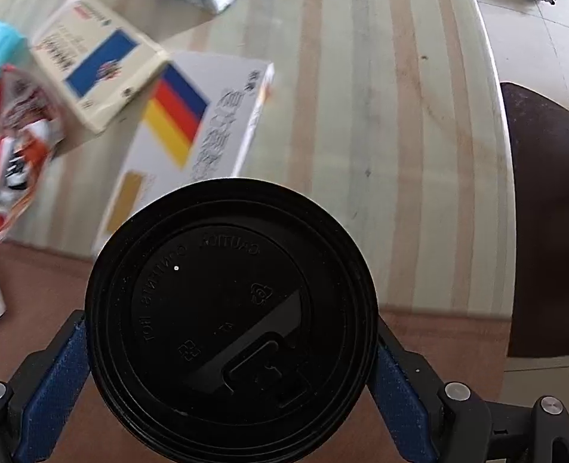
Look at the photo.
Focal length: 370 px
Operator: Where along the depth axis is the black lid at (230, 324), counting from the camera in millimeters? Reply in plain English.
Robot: I'd say 100 mm.
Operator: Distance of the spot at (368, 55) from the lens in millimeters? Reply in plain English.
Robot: Somewhere near 205 mm.
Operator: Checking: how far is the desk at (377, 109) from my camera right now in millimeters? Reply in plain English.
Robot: It's roughly 199 mm from the lens.
